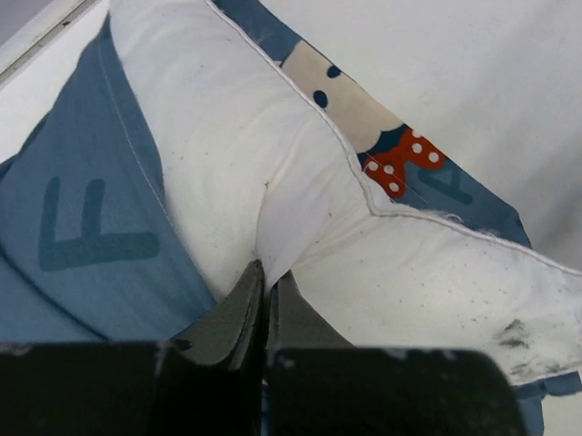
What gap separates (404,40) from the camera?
38.5cm

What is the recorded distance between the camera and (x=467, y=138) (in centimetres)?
38.4

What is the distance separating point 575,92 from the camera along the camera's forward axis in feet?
1.27

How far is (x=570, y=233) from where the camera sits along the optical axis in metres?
0.38

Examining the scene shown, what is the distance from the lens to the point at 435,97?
1.261 feet

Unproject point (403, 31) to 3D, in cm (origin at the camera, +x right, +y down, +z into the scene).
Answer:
(11.0, -18.2, 38.5)

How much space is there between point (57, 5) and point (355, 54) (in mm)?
294

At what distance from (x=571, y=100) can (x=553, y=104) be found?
0.02 m

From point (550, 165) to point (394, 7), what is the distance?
21.7 centimetres

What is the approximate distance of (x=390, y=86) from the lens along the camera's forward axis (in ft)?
1.26

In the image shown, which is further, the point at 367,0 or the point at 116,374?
the point at 367,0

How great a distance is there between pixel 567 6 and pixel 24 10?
52.1 centimetres

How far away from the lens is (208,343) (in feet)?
0.24

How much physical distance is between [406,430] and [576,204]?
1.467 ft

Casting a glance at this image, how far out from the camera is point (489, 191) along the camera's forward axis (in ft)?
1.20

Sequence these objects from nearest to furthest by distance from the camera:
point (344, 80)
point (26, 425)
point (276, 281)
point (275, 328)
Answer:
point (26, 425) < point (275, 328) < point (276, 281) < point (344, 80)

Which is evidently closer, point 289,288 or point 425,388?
point 425,388

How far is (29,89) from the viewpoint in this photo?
379 millimetres

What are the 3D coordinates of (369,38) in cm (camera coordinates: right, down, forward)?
(7.7, -17.5, 38.4)

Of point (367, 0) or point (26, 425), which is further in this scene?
point (367, 0)

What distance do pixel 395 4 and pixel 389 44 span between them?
40 millimetres

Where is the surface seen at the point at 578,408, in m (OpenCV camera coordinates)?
(0.283, 0.187, 0.382)

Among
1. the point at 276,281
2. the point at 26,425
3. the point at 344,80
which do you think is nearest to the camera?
the point at 26,425
